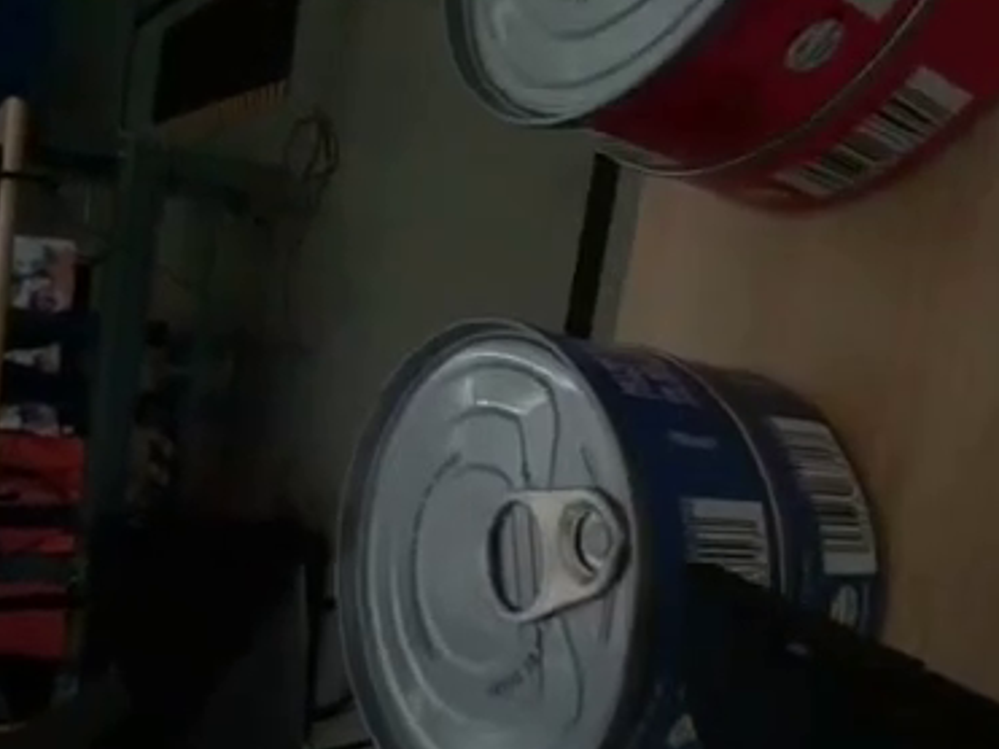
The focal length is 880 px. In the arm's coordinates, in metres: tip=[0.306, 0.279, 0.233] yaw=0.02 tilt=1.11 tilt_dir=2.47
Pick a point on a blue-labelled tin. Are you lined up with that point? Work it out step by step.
Blue-labelled tin: at (574, 467)
Going straight down, the gripper lands at: (623, 609)
Offset right in the image ≈ -0.006 m
Offset up in the image ≈ 0.021 m
Image right, in the arm's axes = (cos(yaw), sin(yaw)) = (cos(0.02), sin(0.02)) = (1.000, 0.020)
Image up, in the arm's axes = (-sin(yaw), cos(yaw)) = (-0.020, 1.000)
Move = offset right × image right + offset up × image up = -0.006 × (1.000, 0.020) + 0.021 × (-0.020, 1.000) = (-0.006, 0.021) m
Goal = tip + move = (0.306, 0.279) + (-0.006, 0.021) = (0.300, 0.300) m
Length of the move = √((-0.006)² + 0.021²) = 0.022 m
Lined up (within 0.02 m)? 0.022 ≥ 0.02, so no
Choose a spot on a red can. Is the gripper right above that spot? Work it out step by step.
Red can: at (774, 79)
Going straight down, the gripper lands at: (623, 609)
Offset right in the image ≈ 0.024 m
Offset up in the image ≈ 0.074 m
Image right, in the arm's axes = (cos(yaw), sin(yaw)) = (cos(0.02), sin(0.02)) = (1.000, 0.020)
Image up, in the arm's axes = (-sin(yaw), cos(yaw)) = (-0.020, 1.000)
Move = offset right × image right + offset up × image up = 0.024 × (1.000, 0.020) + 0.074 × (-0.020, 1.000) = (0.023, 0.074) m
Goal = tip + move = (0.306, 0.279) + (0.023, 0.074) = (0.329, 0.353) m
Length of the move = √(0.023² + 0.074²) = 0.077 m
Lined up (within 0.02 m)? 0.077 ≥ 0.02, so no
